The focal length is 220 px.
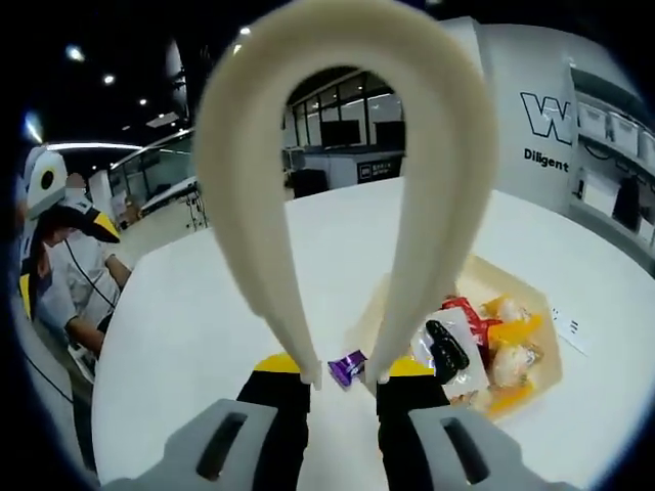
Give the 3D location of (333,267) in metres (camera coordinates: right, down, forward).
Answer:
(-0.009, 0.017, 0.311)

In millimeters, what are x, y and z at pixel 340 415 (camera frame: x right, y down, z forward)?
(1, 124, 134)

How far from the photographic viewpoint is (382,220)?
0.445 meters

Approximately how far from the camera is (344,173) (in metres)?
2.169

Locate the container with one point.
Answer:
[553, 353]

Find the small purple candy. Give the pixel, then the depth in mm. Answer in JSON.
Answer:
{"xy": [347, 366], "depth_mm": 165}

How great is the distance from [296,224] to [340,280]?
23.2cm

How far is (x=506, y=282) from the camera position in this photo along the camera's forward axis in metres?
0.204

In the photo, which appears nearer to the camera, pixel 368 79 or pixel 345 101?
pixel 368 79

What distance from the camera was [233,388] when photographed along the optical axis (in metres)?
0.154

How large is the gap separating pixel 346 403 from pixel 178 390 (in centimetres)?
17.0

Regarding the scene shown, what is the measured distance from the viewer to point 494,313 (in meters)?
0.182

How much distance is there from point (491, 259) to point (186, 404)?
1.449 ft

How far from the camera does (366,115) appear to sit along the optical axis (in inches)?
136.09

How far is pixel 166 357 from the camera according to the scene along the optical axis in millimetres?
173

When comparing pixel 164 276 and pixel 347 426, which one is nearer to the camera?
pixel 347 426

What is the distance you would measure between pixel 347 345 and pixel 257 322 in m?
0.107

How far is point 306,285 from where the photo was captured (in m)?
0.280

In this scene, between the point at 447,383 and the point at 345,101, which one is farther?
the point at 345,101
